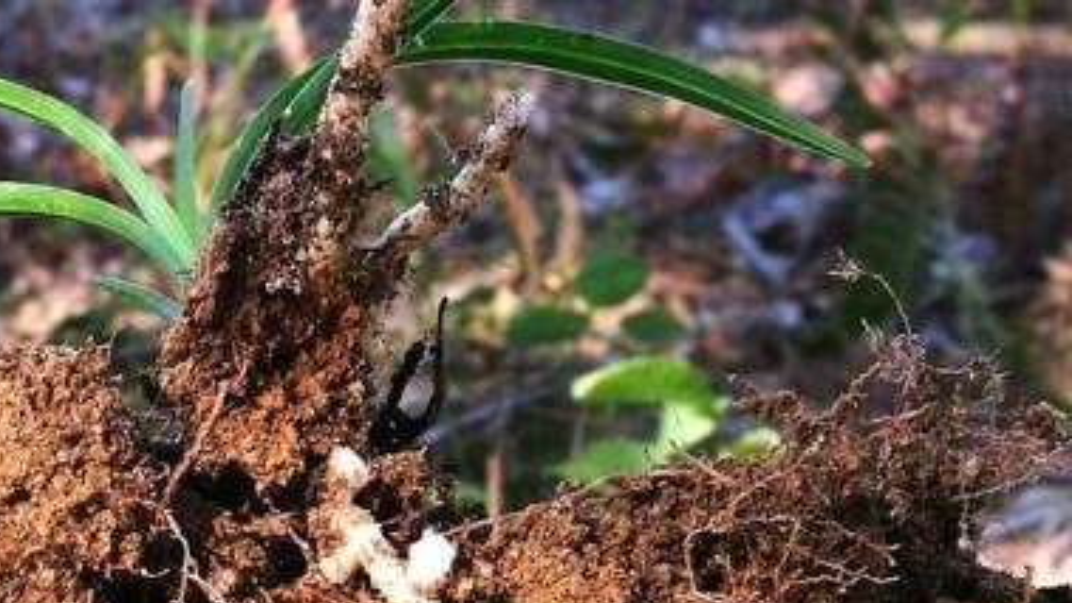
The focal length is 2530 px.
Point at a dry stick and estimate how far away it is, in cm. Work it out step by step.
Position in the image: (459, 185)
Edge pixels: (386, 264), (533, 100)
Span in the image = √((533 − 386)² + (264 − 100)²) = 220 px
Actual span ≈ 2.8 cm
Depth = focal length × actual span / span in the image = 2530 × 2.8 / 220 = 32.2 cm
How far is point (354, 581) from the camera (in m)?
0.32
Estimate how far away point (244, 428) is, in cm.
32.1
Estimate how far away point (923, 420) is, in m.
0.35
